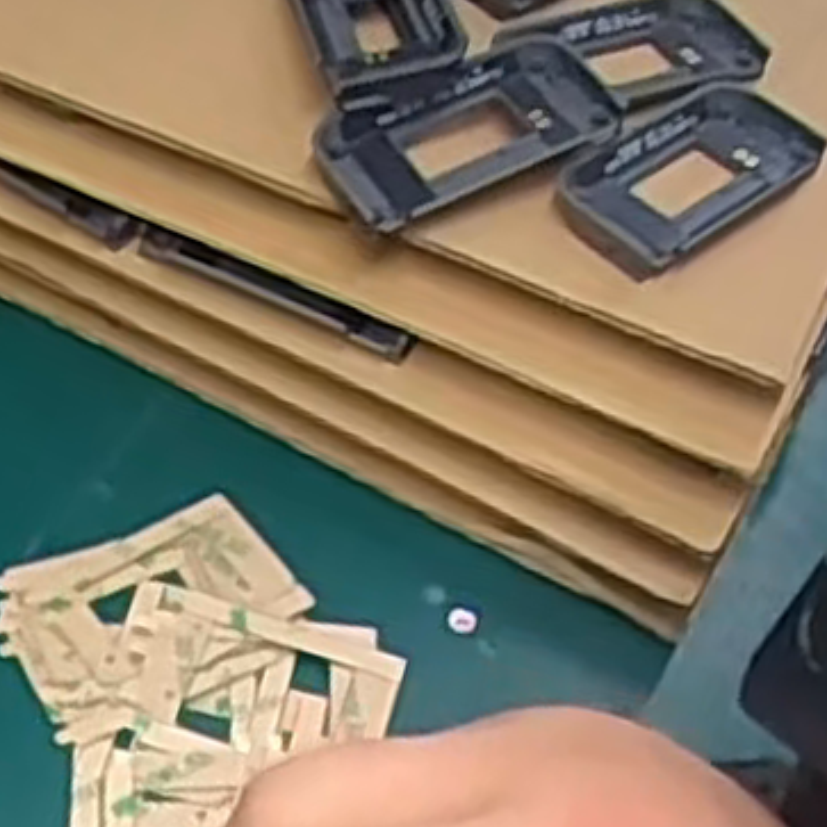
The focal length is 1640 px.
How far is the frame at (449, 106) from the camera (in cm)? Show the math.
Edges: (328, 187), (589, 68)
Real size ~ 7.2 cm
Apparent size = sqrt((589 - 328)**2 + (187 - 68)**2) = 287 px
Depth = focal length * real size / apparent size = 1640 * 7.2 / 287 = 41.1 cm
